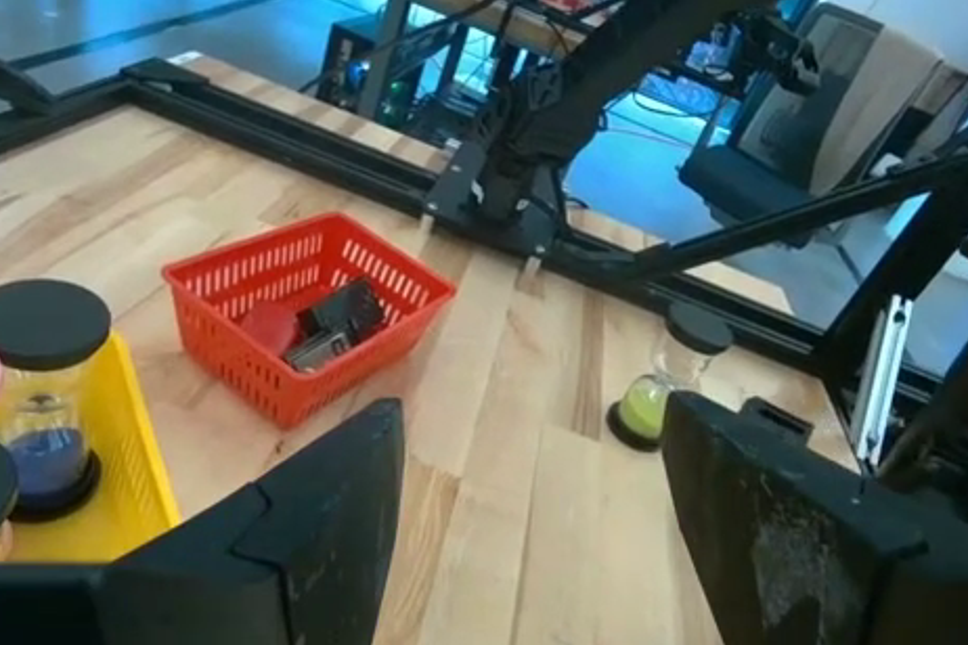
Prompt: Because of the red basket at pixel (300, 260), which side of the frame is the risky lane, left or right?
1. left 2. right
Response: 1.

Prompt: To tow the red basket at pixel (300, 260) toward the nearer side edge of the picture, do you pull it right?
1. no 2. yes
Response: 1.

